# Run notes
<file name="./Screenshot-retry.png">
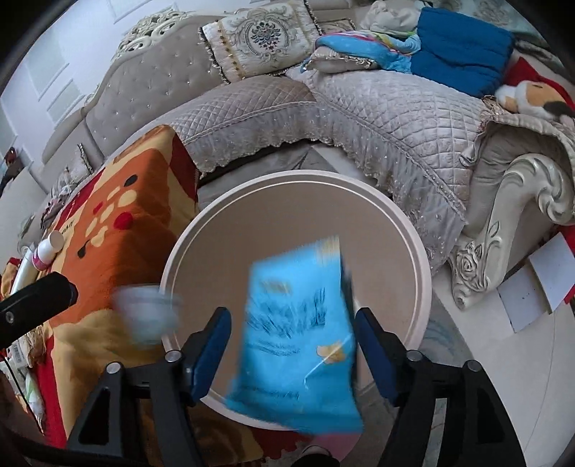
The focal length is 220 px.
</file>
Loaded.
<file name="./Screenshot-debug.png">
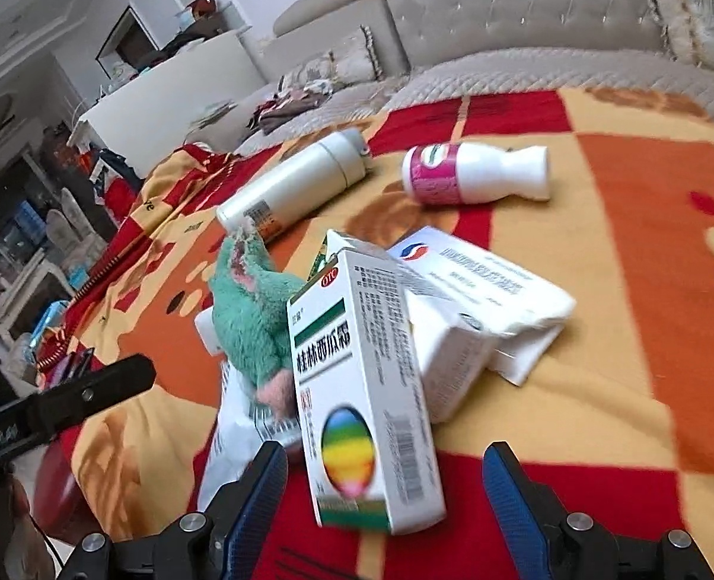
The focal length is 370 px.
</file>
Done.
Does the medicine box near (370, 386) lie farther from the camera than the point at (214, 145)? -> no
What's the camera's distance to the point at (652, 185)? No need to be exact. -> 21cm
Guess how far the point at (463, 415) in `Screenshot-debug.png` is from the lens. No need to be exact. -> 16cm
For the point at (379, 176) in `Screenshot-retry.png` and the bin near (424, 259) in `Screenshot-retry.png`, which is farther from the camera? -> the point at (379, 176) in `Screenshot-retry.png`
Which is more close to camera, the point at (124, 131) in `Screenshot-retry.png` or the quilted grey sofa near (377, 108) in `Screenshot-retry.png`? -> the quilted grey sofa near (377, 108) in `Screenshot-retry.png`
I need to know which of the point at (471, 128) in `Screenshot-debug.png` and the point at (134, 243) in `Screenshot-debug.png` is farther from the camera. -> the point at (134, 243) in `Screenshot-debug.png`
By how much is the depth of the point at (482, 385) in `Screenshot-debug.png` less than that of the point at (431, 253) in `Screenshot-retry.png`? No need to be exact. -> 30cm
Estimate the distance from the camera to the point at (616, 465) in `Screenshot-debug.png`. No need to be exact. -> 11cm
